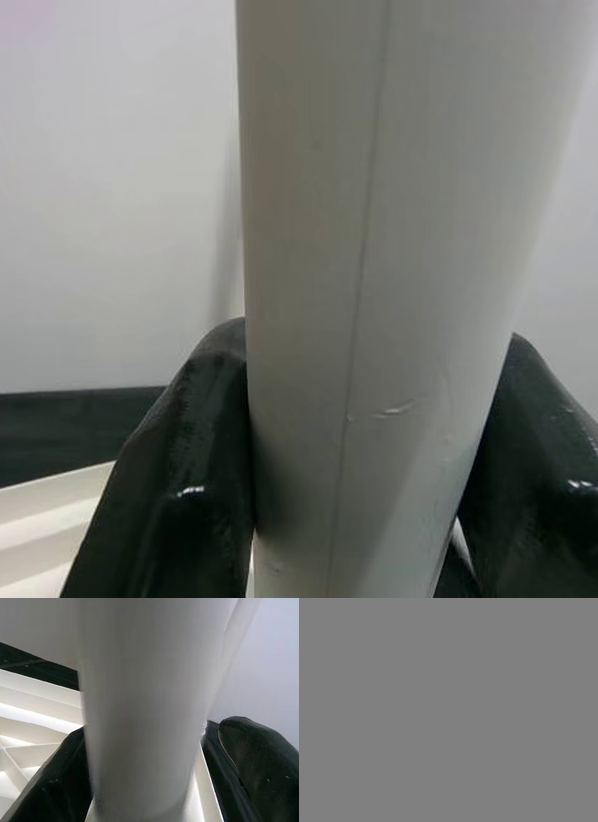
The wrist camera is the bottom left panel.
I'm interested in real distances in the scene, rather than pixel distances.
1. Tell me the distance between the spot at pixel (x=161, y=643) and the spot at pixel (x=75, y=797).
6 centimeters
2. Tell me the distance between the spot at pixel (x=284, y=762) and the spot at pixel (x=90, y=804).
7 centimeters
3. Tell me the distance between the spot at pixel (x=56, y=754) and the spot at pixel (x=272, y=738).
8 centimeters
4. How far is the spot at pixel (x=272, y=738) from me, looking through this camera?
7 centimeters
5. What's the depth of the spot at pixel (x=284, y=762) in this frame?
6 centimeters
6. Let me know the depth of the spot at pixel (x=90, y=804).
7 centimeters
